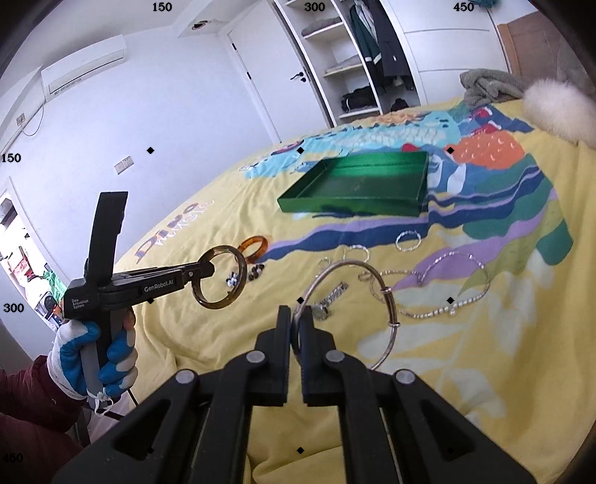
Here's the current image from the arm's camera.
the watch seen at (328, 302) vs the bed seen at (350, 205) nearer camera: the watch
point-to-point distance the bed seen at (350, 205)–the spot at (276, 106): 243.8 cm
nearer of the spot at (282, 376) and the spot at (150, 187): the spot at (282, 376)
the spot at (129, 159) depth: 140.7 cm
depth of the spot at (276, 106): 223.0 cm
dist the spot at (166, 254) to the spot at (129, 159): 147.5 cm
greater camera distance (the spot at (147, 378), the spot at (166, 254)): the spot at (166, 254)
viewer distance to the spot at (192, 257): 54.0 cm
